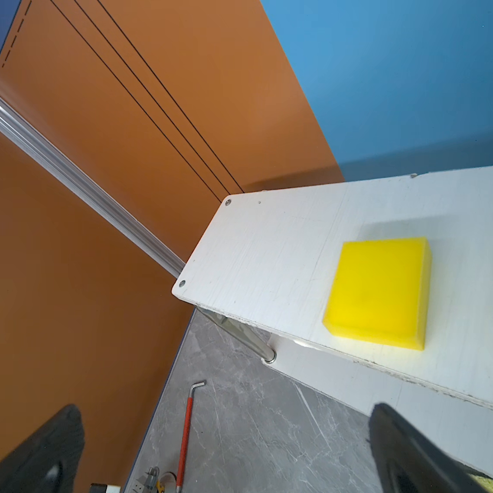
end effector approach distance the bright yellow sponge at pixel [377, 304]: 13.2 cm
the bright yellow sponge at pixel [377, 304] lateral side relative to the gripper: Right
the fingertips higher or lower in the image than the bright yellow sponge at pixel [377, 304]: Lower
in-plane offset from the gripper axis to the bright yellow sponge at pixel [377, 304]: 12.1 cm right and 5.1 cm down
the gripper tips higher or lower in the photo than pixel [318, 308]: Lower
